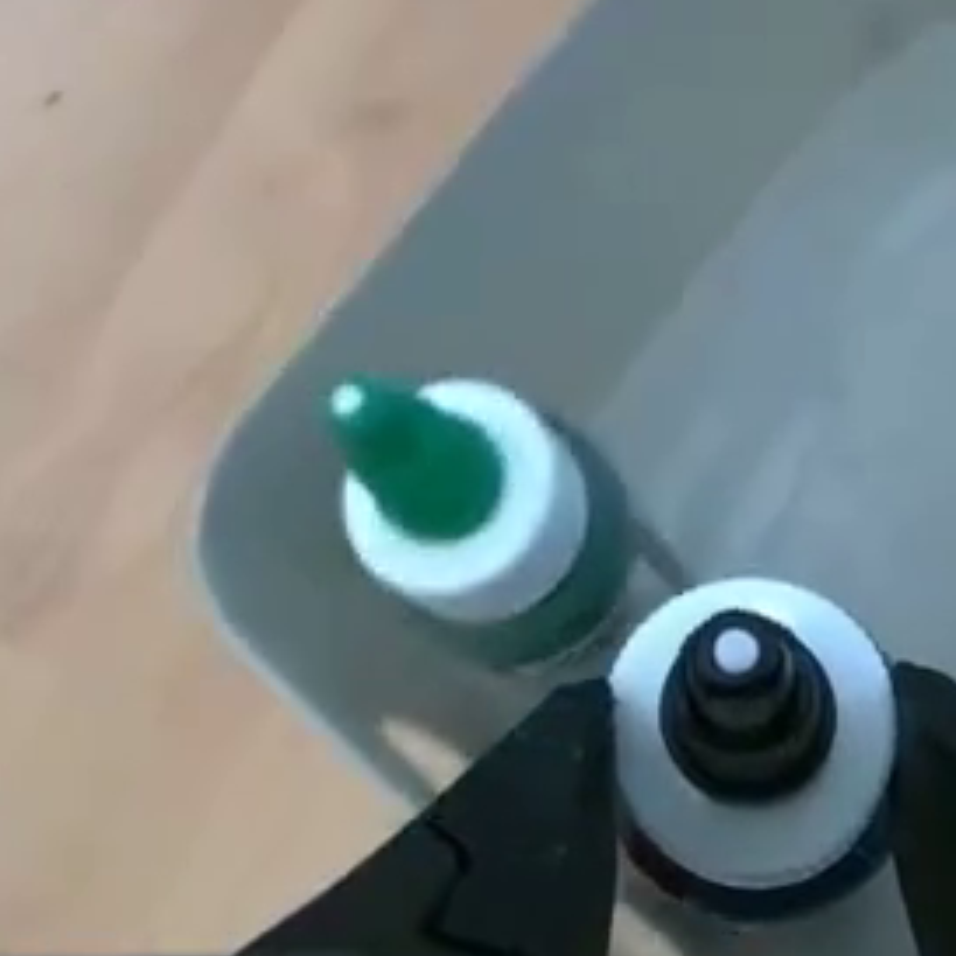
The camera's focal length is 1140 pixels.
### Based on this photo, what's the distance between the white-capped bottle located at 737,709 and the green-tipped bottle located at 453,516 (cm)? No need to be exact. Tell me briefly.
About 5 cm, straight-line.

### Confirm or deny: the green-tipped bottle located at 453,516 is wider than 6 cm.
Nope.

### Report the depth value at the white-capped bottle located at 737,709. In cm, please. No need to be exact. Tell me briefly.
Roughly 9 cm.

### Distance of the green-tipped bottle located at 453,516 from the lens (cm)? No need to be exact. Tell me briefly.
12 cm or so.

